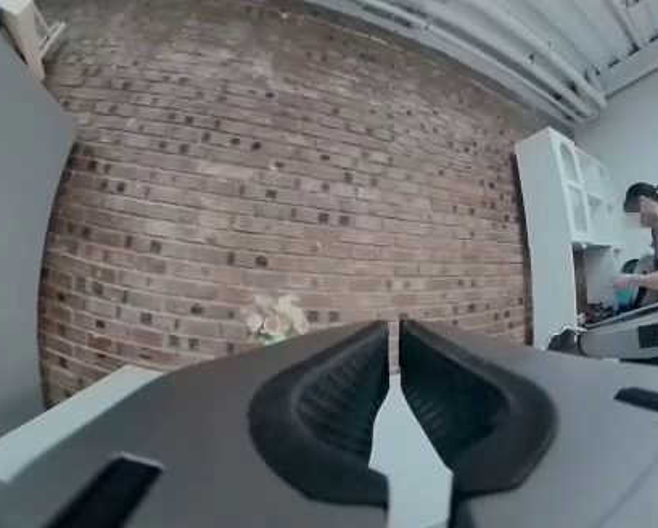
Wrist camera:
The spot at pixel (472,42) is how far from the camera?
about 99.1 centimeters
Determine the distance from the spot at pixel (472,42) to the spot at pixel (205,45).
about 164.2 centimeters
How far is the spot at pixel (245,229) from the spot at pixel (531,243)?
about 144.7 centimeters
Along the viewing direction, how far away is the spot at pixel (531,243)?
about 108.0 centimeters
